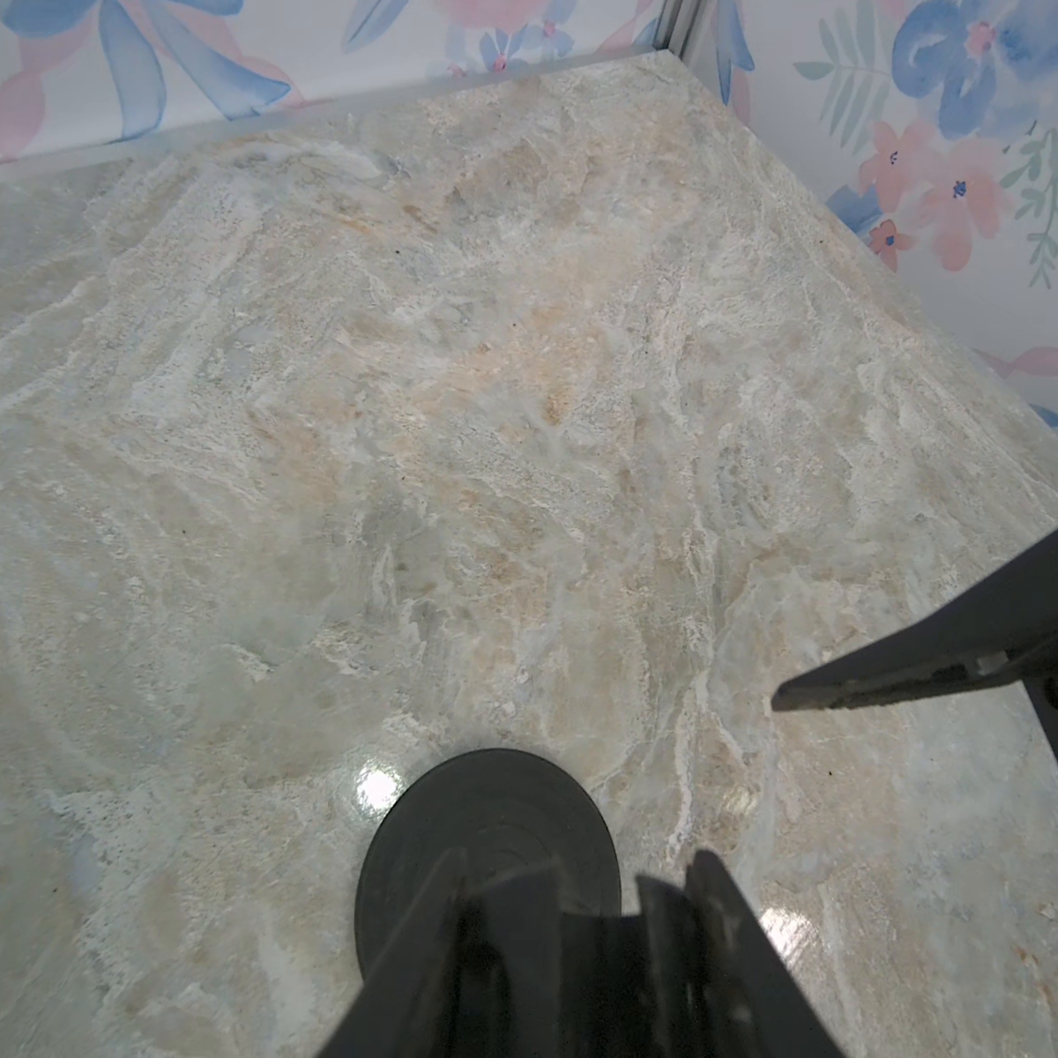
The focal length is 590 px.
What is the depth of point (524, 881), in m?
0.082
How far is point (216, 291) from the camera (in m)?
0.350
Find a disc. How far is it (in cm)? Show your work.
Position in the image: (497, 802)
Opposite edges: (360, 876), (602, 819)
Span in pixels = √((602 - 360)² + (876 - 819)²) = 249 px
Real span ≈ 10.4 cm
Distance from the camera = focal length × real span / span in pixels = 590 × 10.4 / 249 = 24.6 cm
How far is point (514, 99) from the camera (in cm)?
49.9
